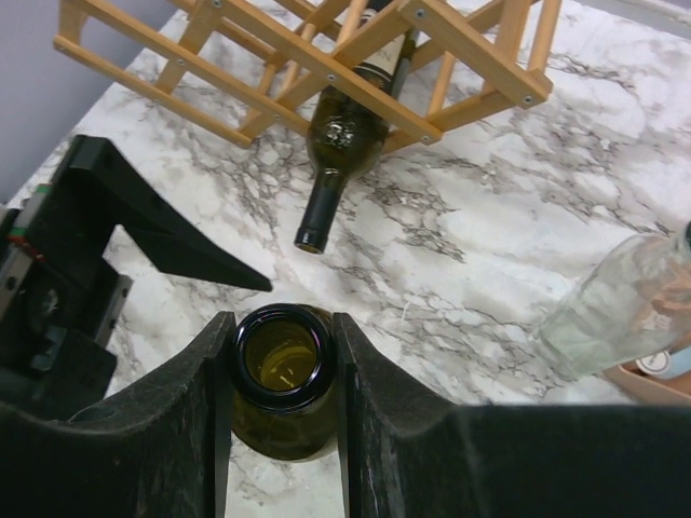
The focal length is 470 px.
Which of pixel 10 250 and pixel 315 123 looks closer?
pixel 10 250

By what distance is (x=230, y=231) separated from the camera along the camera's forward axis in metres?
0.54

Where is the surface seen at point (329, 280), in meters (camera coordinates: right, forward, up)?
(-0.018, 0.497, -0.022)

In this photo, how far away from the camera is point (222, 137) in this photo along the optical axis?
0.56 m

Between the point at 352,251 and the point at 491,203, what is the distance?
15.0cm

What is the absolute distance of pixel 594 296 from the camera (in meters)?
0.28

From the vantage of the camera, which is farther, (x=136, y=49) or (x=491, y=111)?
(x=136, y=49)

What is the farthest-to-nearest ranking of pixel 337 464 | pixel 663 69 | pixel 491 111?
1. pixel 663 69
2. pixel 337 464
3. pixel 491 111

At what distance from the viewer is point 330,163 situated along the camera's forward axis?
1.418ft

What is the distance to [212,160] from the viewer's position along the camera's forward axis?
1.885ft

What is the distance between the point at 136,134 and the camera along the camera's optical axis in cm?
61.0

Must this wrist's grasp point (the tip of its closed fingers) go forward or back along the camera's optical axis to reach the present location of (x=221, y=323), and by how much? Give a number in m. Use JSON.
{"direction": "back", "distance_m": 0.020}

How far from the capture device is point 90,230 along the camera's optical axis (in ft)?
0.71

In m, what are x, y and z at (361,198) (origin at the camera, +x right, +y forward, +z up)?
(0.016, 0.521, 0.067)

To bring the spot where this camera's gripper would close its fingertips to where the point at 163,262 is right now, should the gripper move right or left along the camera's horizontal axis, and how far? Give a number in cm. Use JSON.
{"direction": "left", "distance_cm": 8.7}

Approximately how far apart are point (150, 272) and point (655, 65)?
59.2 centimetres

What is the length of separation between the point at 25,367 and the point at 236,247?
341 mm

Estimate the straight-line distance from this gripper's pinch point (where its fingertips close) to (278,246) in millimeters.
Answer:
379

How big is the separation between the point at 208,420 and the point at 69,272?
0.491 feet

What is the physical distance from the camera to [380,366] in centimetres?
9.8

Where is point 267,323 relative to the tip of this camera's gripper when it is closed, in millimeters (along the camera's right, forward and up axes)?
(-4, -16, 1)

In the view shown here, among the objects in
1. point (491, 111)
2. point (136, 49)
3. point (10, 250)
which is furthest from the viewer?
point (136, 49)

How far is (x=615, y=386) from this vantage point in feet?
1.38

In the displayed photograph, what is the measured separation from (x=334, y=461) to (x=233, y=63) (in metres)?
0.51

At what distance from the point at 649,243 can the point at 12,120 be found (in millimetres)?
734

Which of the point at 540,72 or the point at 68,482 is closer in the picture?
the point at 68,482

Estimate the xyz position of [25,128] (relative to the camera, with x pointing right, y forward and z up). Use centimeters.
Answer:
(-45.6, 62.6, 18.6)
